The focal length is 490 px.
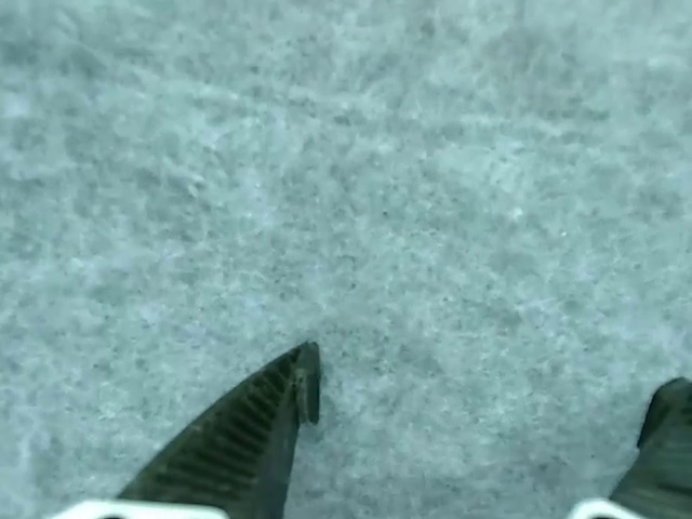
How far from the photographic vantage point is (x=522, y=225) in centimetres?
11.3

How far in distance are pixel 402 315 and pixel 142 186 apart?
0.222ft

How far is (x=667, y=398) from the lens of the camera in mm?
99

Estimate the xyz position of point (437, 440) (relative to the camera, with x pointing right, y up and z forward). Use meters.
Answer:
(0.020, -0.045, 0.123)

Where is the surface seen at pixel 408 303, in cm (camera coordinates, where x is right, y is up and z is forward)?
(1.2, -1.0, 11.7)

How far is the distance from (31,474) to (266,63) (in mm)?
119

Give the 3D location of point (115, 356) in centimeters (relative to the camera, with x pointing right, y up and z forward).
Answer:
(-6.0, -2.4, 12.0)

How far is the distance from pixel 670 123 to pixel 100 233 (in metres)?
0.133

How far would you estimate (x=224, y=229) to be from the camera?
11.4 cm

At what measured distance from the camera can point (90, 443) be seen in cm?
12.4

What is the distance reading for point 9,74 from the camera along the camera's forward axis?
0.108m

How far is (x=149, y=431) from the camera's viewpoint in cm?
12.3

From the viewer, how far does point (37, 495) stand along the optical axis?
12.7 centimetres

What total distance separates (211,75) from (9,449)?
0.352 feet

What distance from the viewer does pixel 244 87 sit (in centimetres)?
10.9

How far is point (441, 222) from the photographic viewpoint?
11.3 centimetres

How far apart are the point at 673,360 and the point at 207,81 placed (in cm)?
12.8

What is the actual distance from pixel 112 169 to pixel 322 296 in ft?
0.185
